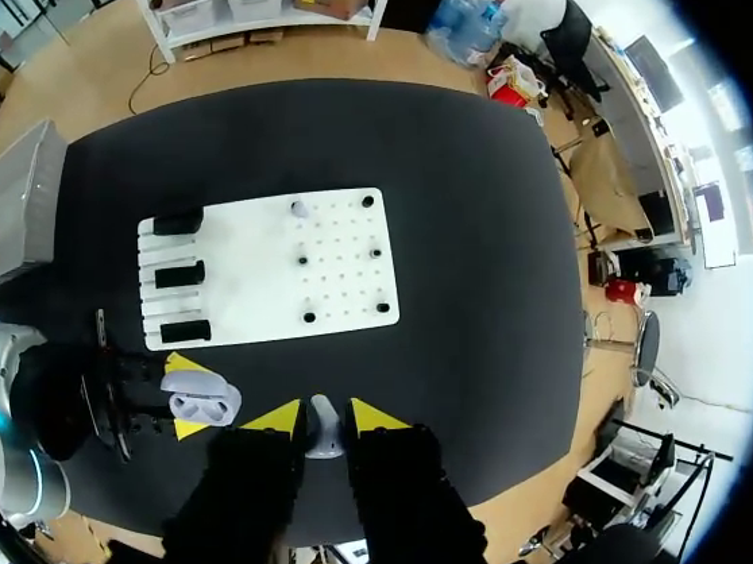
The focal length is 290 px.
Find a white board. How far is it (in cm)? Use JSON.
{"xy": [258, 296], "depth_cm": 29.7}
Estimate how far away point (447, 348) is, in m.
0.33
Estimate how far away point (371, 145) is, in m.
0.32
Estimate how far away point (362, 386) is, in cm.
31.4
